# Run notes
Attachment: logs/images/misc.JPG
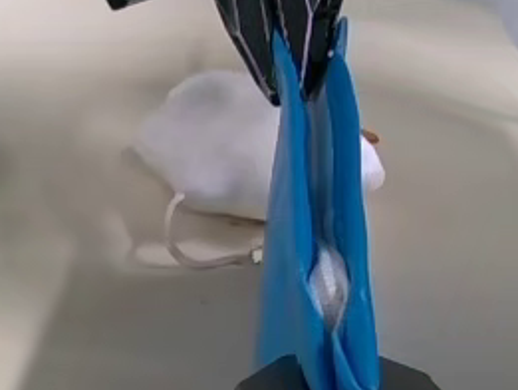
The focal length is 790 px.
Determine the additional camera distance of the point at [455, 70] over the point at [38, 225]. 21.1 centimetres.
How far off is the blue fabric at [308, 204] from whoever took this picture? 11.2 centimetres.
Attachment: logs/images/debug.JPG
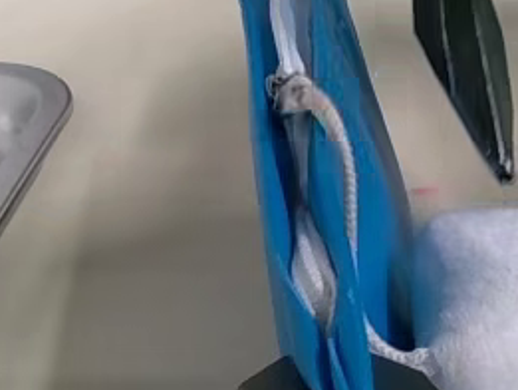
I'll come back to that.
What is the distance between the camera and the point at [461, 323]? 10.5 centimetres.
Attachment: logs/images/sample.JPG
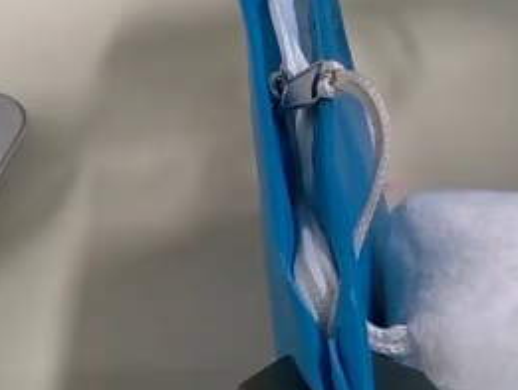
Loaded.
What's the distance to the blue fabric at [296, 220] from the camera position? 10.5 centimetres.
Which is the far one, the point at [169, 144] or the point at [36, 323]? The point at [169, 144].
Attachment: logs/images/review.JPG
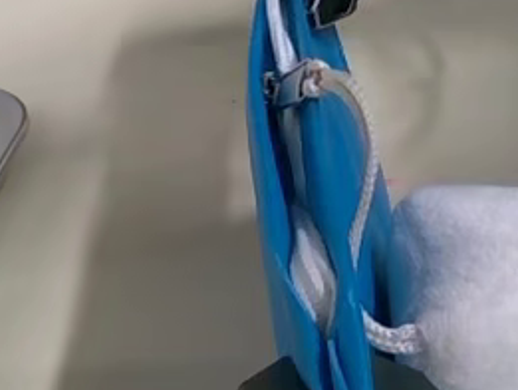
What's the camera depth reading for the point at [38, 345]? 20.7 centimetres.
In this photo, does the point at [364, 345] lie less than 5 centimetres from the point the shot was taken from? No.
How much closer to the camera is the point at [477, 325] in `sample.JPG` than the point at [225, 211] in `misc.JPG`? 17.3 centimetres.
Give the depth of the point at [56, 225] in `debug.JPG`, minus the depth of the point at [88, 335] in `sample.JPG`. 4.2 centimetres.
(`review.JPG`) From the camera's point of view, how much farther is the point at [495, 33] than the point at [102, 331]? 13.5 centimetres.
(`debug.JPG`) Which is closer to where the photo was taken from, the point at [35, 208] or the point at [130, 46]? The point at [35, 208].
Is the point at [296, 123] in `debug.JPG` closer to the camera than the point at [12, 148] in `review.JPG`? Yes.
